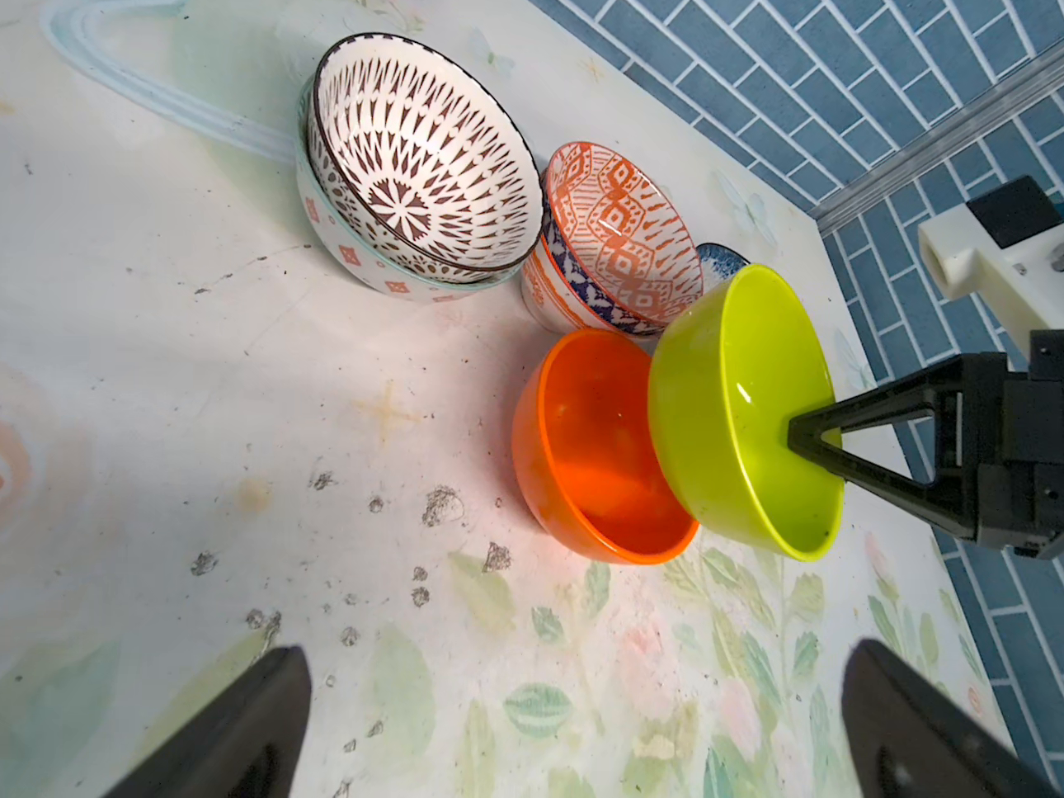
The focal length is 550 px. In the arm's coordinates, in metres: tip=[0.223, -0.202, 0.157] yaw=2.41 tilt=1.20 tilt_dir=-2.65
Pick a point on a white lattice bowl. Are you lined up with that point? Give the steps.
White lattice bowl: pixel (421, 160)
Spot straight below the gripper: (284, 698)
Offset right in the picture ≈ -0.003 m
Offset up in the picture ≈ 0.227 m
Picture right, in the arm's axes = (cos(yaw), sin(yaw)) = (cos(2.41), sin(2.41)) = (-0.744, 0.668)
Picture up, in the arm's axes = (-sin(yaw), cos(yaw)) = (-0.668, -0.744)
Move = offset right · picture right + offset up · picture up = -0.003 · (-0.744, 0.668) + 0.227 · (-0.668, -0.744) = (-0.149, -0.171) m
New position = tip + move = (0.223, -0.202) + (-0.149, -0.171) = (0.074, -0.373) m
Distance to move = √((-0.149)² + (-0.171)²) = 0.227 m
Lined up (within 0.02 m)? 0.227 ≥ 0.02, so no
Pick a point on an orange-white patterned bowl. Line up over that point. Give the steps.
Orange-white patterned bowl: pixel (612, 236)
Spot straight below the gripper: (284, 698)
Offset right in the picture ≈ 0.122 m
Offset up in the picture ≈ 0.241 m
Picture right, in the arm's axes = (cos(yaw), sin(yaw)) = (cos(2.41), sin(2.41)) = (-0.744, 0.668)
Picture up, in the arm's axes = (-sin(yaw), cos(yaw)) = (-0.668, -0.744)
Move = offset right · picture right + offset up · picture up = 0.122 · (-0.744, 0.668) + 0.241 · (-0.668, -0.744) = (-0.252, -0.098) m
New position = tip + move = (0.223, -0.202) + (-0.252, -0.098) = (-0.029, -0.300) m
Distance to move = √((-0.252)² + (-0.098)²) = 0.270 m
Lined up before the move (within 0.02 m)? 0.270 ≥ 0.02, so no
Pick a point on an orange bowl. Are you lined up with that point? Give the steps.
Orange bowl: pixel (586, 450)
Spot straight below the gripper: (284, 698)
Offset right in the picture ≈ 0.115 m
Offset up in the picture ≈ 0.106 m
Picture right, in the arm's axes = (cos(yaw), sin(yaw)) = (cos(2.41), sin(2.41)) = (-0.744, 0.668)
Picture up, in the arm's axes = (-sin(yaw), cos(yaw)) = (-0.668, -0.744)
Move = offset right · picture right + offset up · picture up = 0.115 · (-0.744, 0.668) + 0.106 · (-0.668, -0.744) = (-0.156, -0.002) m
New position = tip + move = (0.223, -0.202) + (-0.156, -0.002) = (0.067, -0.204) m
Distance to move = √((-0.156)² + (-0.002)²) = 0.156 m
Lined up (within 0.02 m)? 0.156 ≥ 0.02, so no
